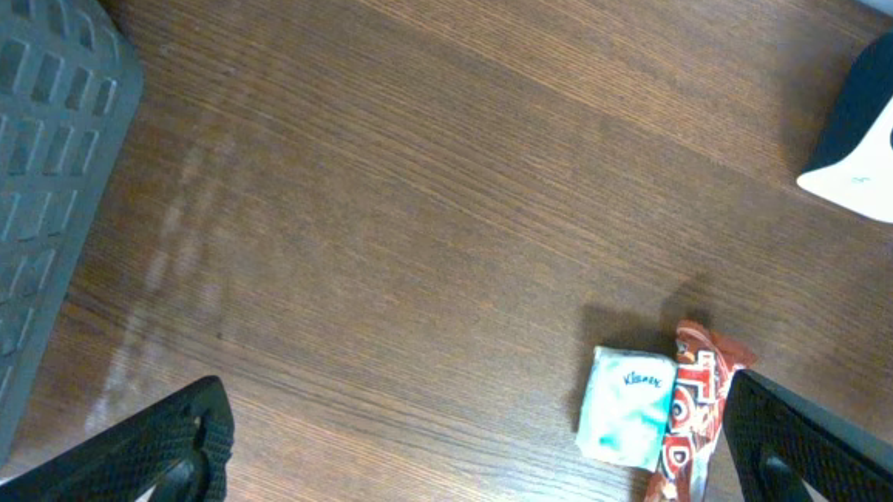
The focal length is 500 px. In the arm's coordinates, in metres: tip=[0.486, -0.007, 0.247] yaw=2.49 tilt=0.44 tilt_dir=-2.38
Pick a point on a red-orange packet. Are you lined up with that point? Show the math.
Red-orange packet: at (713, 356)
Going straight down, the gripper lands at: (452, 266)
Gap right in the image ≈ 0.174 m
Gap up in the image ≈ -0.056 m
Image right, in the arm's axes = (cos(yaw), sin(yaw)) = (cos(2.49), sin(2.49)) = (-0.795, 0.606)
Image up, in the arm's axes = (-sin(yaw), cos(yaw)) = (-0.606, -0.795)
Move = gap right × image right + gap up × image up = 0.174 × (-0.795, 0.606) + (-0.056) × (-0.606, -0.795) = (-0.104, 0.150) m
Goal = tip + move = (0.486, -0.007) + (-0.104, 0.150) = (0.382, 0.143) m
Distance to move = √((-0.104)² + 0.150²) = 0.183 m
Lined up (within 0.02 m)? 0.183 ≥ 0.02, so no
